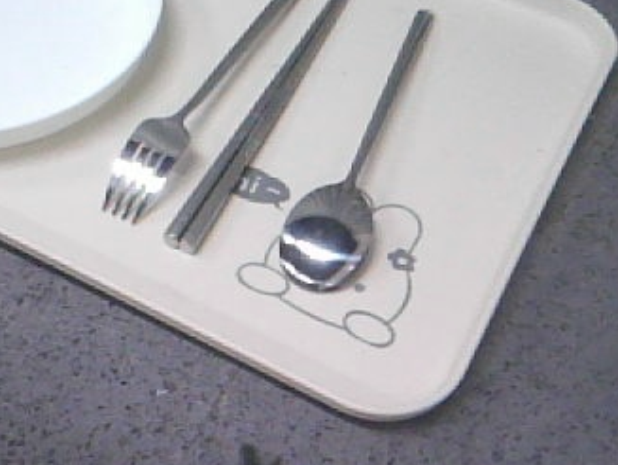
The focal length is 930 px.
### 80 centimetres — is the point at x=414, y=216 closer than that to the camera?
Yep

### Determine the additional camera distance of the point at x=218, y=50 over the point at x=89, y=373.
11.2 centimetres

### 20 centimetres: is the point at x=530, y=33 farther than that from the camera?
Yep

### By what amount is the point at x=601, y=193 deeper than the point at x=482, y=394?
7.0 centimetres

